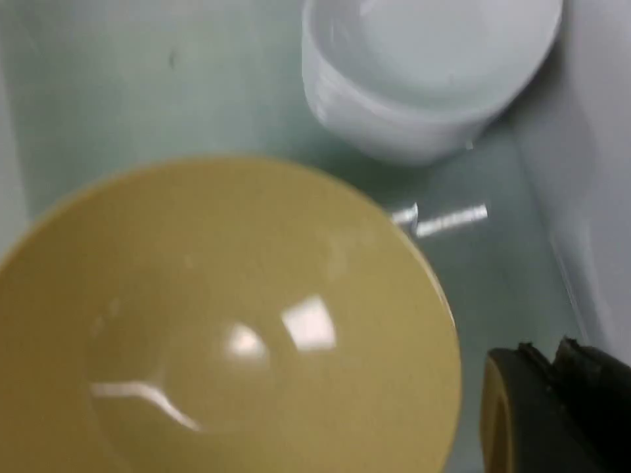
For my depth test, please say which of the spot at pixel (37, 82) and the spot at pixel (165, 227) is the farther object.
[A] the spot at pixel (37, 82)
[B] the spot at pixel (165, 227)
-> [A]
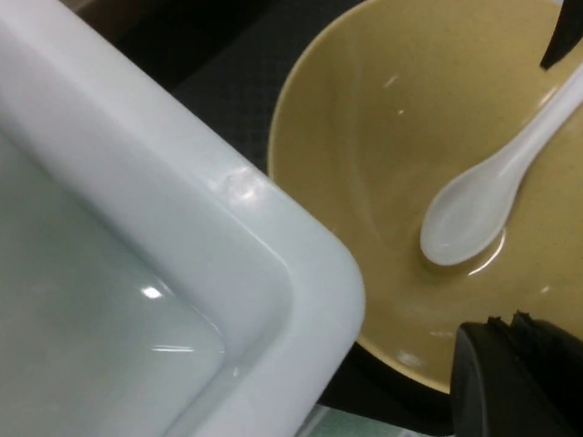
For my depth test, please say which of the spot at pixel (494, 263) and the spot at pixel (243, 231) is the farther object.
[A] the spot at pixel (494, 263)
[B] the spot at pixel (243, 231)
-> [A]
